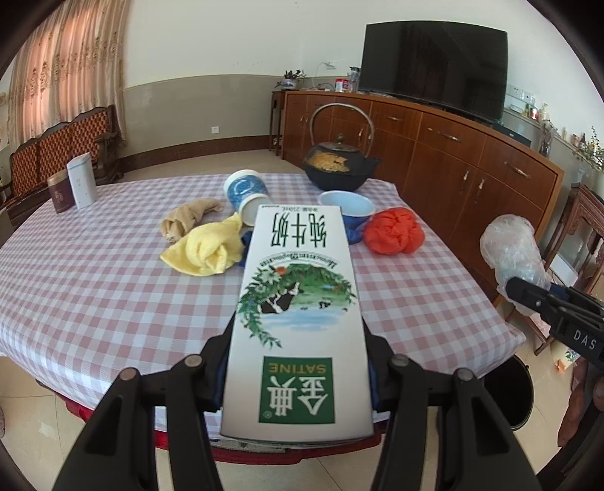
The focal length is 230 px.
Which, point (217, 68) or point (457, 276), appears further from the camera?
point (217, 68)

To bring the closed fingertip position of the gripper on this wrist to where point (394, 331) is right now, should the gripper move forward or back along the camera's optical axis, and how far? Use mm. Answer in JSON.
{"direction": "forward", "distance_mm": 78}

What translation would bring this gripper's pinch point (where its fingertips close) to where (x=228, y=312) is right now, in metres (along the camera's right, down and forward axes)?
(-0.065, 0.020, 0.085)

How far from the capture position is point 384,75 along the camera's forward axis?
3.974 ft

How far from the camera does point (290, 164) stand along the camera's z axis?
2.202m

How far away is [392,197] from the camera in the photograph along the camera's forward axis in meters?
0.490

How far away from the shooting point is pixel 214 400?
0.201 ft

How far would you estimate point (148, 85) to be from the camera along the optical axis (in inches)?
60.10

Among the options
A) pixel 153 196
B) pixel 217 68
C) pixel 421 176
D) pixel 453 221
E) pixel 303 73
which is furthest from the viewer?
pixel 303 73

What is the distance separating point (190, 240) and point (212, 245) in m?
0.030

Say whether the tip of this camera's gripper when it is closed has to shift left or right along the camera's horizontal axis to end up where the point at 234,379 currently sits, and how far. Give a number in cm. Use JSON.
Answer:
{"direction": "left", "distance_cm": 2.1}

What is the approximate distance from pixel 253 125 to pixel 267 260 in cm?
284.4

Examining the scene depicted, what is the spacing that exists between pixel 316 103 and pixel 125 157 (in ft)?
6.878

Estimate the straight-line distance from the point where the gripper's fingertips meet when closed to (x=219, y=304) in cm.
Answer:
12.1

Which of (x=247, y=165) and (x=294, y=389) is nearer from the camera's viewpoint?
(x=294, y=389)

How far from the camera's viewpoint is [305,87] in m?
2.029

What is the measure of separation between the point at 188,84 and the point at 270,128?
3.747 ft

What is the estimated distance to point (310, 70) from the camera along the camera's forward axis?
2000mm

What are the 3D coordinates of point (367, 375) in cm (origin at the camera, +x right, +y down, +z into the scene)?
(2.6, 4.3, 7.3)

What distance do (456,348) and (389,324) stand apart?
8.5 cm

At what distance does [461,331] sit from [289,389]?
238mm

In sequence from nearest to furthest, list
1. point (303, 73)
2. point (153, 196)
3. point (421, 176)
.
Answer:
point (153, 196)
point (421, 176)
point (303, 73)

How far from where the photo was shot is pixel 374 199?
0.471m

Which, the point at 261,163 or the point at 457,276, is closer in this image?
the point at 457,276

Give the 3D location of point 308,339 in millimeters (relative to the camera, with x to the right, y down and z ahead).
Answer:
(5, 31, 84)

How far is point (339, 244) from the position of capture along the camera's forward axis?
0.118 metres

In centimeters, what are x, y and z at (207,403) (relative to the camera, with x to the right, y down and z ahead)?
(-2.9, 4.8, 6.0)
